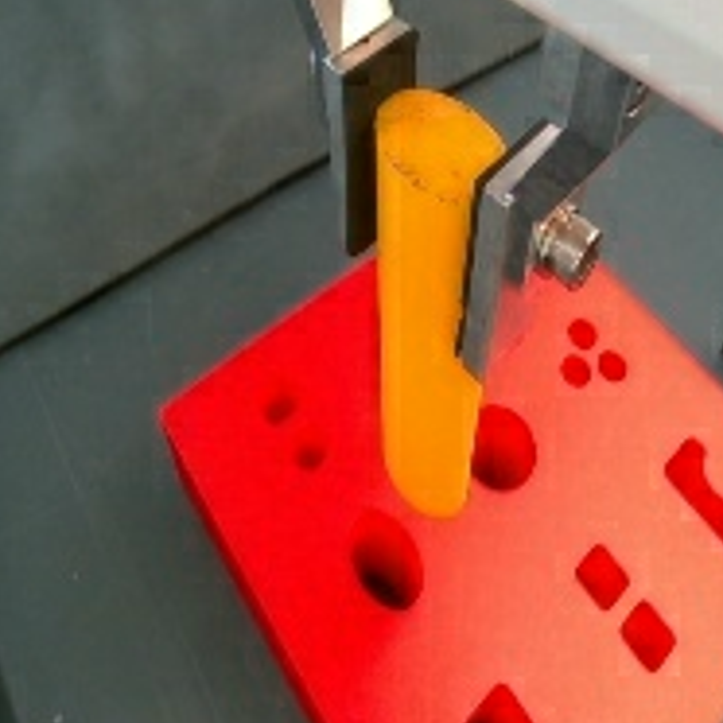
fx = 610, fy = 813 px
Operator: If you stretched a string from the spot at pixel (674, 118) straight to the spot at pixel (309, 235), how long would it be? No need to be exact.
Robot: The straight-line distance between the spot at pixel (674, 118) and the spot at pixel (309, 235) is 31 cm.
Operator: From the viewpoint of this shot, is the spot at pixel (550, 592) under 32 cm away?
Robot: yes
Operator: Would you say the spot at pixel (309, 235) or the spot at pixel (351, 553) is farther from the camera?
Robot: Seen from the camera, of the spot at pixel (309, 235) and the spot at pixel (351, 553) the further one is the spot at pixel (309, 235).
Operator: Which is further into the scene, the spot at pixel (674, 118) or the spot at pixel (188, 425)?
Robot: Between the spot at pixel (674, 118) and the spot at pixel (188, 425), the one lying at greater depth is the spot at pixel (674, 118).
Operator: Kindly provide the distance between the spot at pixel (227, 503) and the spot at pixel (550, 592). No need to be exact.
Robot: In the real scene, the spot at pixel (227, 503) and the spot at pixel (550, 592) are separated by 14 cm, point to point.
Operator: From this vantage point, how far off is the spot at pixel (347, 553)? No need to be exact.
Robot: Measured from the camera, the spot at pixel (347, 553) is 25 cm away.
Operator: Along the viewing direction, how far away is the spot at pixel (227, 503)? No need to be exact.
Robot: As far as I can tell, the spot at pixel (227, 503) is 26 cm from the camera.
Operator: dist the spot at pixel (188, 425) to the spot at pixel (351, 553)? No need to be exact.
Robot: Measured in 3D, the distance from the spot at pixel (188, 425) to the spot at pixel (351, 553) is 9 cm.
